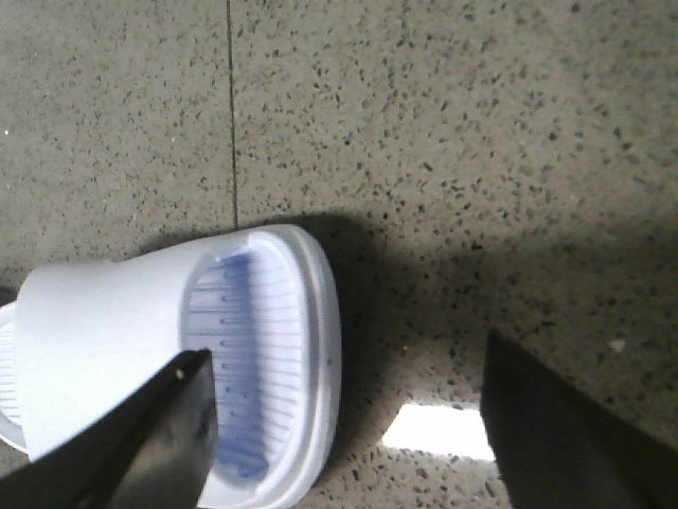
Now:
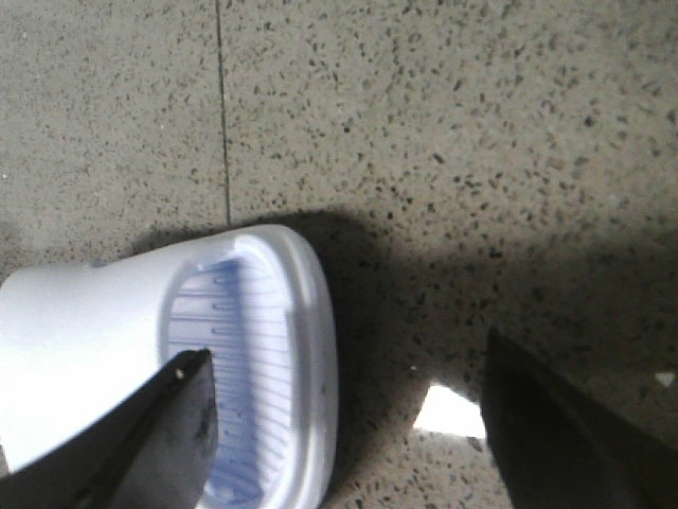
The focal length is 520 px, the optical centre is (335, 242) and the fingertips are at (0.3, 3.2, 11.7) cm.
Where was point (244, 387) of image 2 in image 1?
[251, 370]
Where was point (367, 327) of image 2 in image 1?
[363, 313]
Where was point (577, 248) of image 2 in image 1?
[545, 240]
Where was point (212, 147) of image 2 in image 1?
[221, 158]
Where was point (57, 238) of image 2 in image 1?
[62, 242]
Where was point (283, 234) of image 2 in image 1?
[293, 231]
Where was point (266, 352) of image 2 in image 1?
[274, 337]
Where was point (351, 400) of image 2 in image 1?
[349, 379]
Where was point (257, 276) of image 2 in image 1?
[267, 268]
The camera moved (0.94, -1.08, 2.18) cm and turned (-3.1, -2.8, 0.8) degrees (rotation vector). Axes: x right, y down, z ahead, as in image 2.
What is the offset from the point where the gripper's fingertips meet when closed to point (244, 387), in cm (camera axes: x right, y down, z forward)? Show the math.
Same point in image 1: (251, 370)
Lens distortion: small
Corrected for the turn = (251, 370) rotated by (3.1, 2.8, -0.8) degrees = (279, 341)
Parallax in y = 341 - 387 = -46 px
Pixels from centre = 341 - 242 = 99 px
Depth = (focal length × move down - pixels from centre × move ahead) / parallax = (520 × (-1.08) - 99 × 2.18) / (-46) = (-561.6 - 215.82) / (-46) = -777.42 / (-46) = 16.9 cm
Right of the camera = (x - centre x) × depth / focal length = (244 - 335) × 16.9 / 520 = -3.0 cm
Down from the camera = (y - centre y) × depth / focal length = (387 - 242) × 16.9 / 520 = 4.7 cm
Offset = (right, down, depth) - fingertips = (-3.0, 4.7, 16.9) - (0.3, 3.2, 11.7) = (-3.3, 1.5, 5.2) cm
Between the fingers? no
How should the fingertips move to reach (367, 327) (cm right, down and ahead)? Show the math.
Same point in image 1: (363, 313)
Lens distortion: small
Corrected for the turn = (363, 313) rotated by (3.1, 2.8, -0.8) degrees = (389, 284)
Parallax in y = 284 - 327 = -43 px
Pixels from centre = 284 - 242 = 42 px
Depth = (focal length × move down - pixels from centre × move ahead) / parallax = (520 × (-1.08) - 42 × 2.18) / (-43) = (-561.6 - 91.56) / (-43) = -653.16 / (-43) = 15.2 cm
Right of the camera = (x - centre x) × depth / focal length = (367 - 335) × 15.2 / 520 = 0.9 cm
Down from the camera = (y - centre y) × depth / focal length = (327 - 242) × 15.2 / 520 = 2.5 cm
Offset = (right, down, depth) - fingertips = (0.9, 2.5, 15.2) - (0.3, 3.2, 11.7) = (0.6, -0.7, 3.5) cm
Between the fingers? no
